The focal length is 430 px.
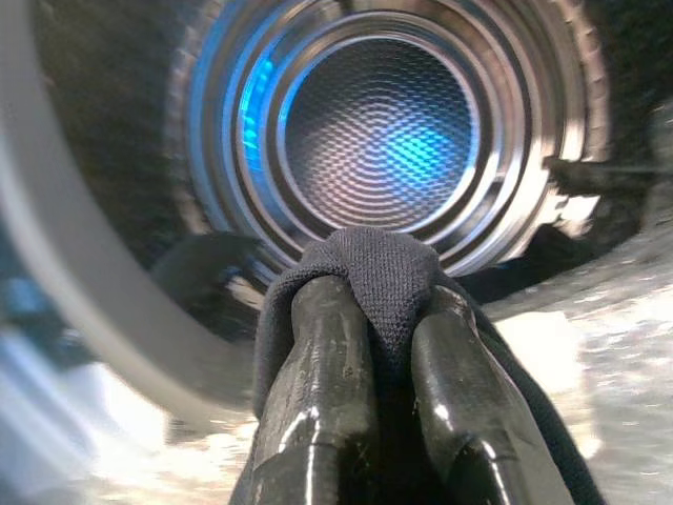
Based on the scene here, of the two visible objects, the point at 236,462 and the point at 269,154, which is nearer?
the point at 236,462

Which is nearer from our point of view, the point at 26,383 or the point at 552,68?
the point at 26,383

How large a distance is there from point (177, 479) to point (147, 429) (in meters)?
0.027

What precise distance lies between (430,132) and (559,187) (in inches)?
8.85

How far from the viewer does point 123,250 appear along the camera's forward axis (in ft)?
0.833

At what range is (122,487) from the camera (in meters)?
0.189

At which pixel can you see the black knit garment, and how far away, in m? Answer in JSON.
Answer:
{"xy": [380, 267], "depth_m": 0.084}

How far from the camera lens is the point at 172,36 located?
0.558 m

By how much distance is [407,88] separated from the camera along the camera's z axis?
2.328ft

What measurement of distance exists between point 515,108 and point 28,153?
0.643m

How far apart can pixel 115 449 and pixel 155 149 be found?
482 millimetres

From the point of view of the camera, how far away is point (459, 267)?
0.701 m

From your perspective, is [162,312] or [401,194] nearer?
[162,312]

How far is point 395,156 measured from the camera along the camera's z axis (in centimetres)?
72.5

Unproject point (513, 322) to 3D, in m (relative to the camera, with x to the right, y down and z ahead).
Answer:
(0.069, 0.027, 0.168)

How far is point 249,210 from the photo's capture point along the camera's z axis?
2.380 feet

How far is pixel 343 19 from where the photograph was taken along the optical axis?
26.62 inches

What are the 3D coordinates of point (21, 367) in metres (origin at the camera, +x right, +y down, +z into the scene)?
(-0.147, 0.053, 0.197)
